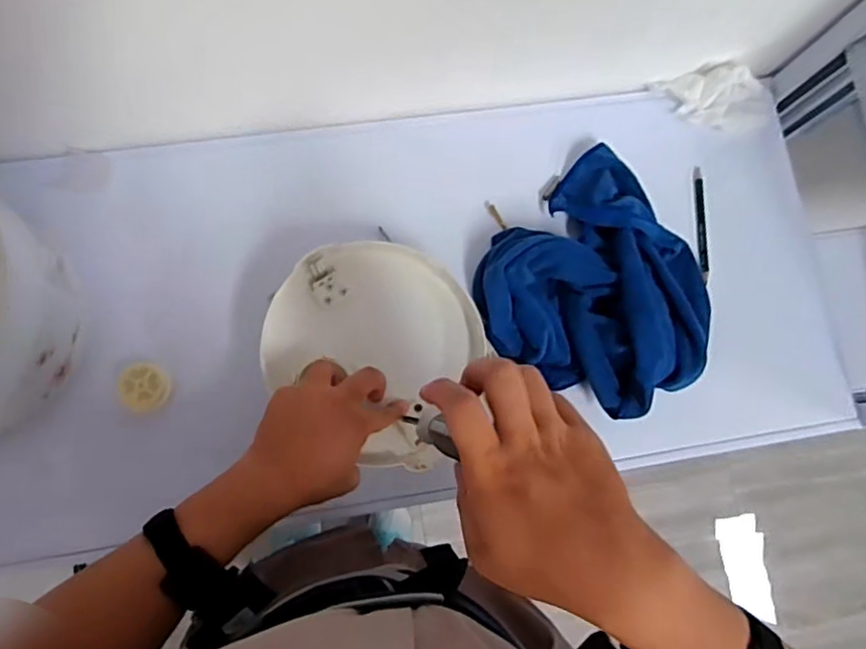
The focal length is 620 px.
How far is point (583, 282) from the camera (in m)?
0.589
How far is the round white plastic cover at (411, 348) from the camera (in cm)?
57.9
